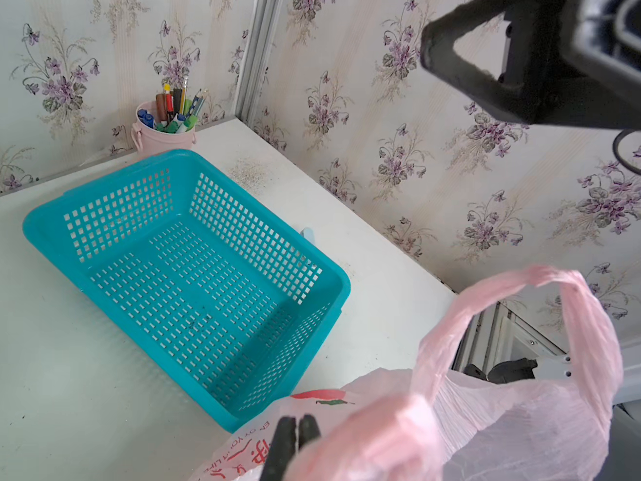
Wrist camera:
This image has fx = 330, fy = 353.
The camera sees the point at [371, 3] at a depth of 25.7 in.
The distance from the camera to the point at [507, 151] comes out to 25.8 in.
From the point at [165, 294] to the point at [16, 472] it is 9.0 in.
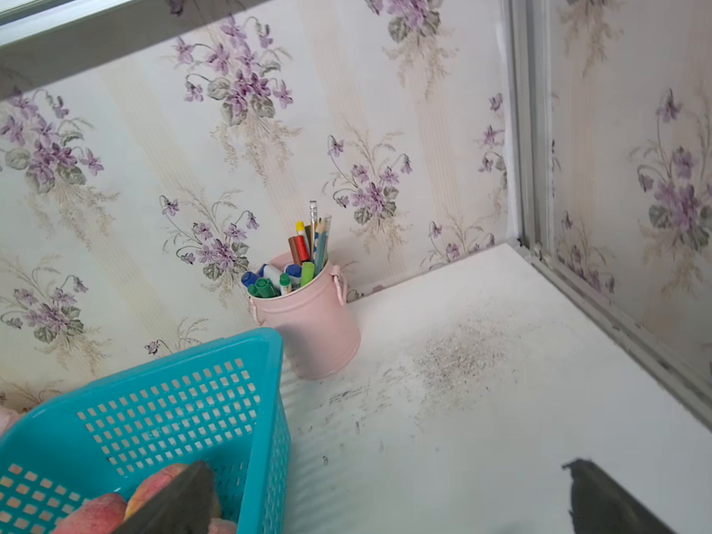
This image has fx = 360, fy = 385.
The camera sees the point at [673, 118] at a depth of 11.2 in.
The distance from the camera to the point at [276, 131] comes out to 18.4 in.
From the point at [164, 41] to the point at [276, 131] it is 5.4 in.
